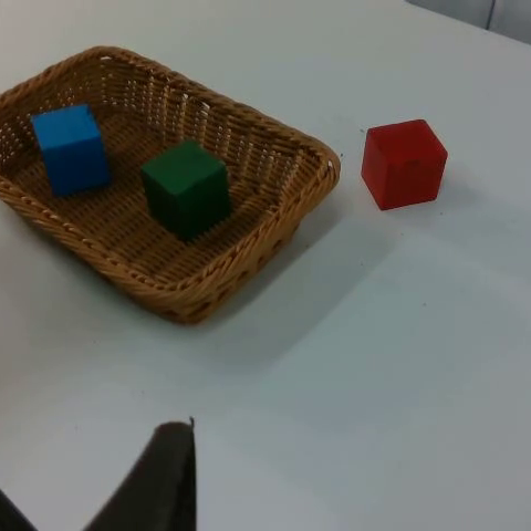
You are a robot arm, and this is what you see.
<question>How wide is the red cube where the fingers would close on it? Answer in a sentence.</question>
<answer>That'd be about 7.2 centimetres.</answer>
<question>Estimate how far from the lens the basket is. Answer in a sentence.</question>
<answer>Its depth is about 46.0 centimetres.</answer>
<question>Give the depth of the red cube relative to the camera. Tell me briefly.</question>
<answer>Looks like 52.4 centimetres.</answer>
